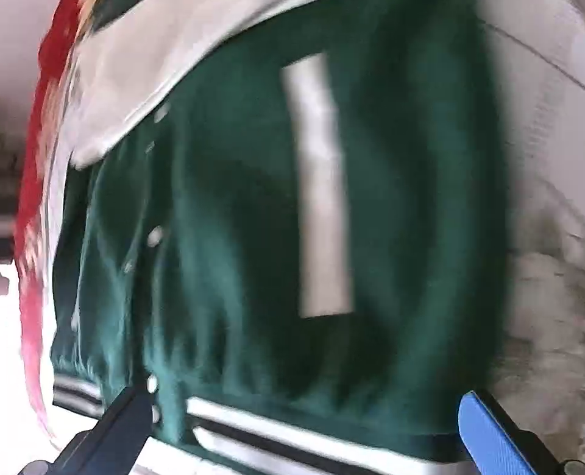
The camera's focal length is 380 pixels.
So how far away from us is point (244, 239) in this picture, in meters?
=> 0.21
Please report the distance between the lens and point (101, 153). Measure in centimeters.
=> 40
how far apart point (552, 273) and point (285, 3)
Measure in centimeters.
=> 23
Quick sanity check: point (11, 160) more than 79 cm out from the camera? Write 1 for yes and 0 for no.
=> 1
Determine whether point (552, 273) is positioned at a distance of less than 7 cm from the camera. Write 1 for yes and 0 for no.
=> 0
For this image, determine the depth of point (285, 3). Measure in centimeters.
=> 22
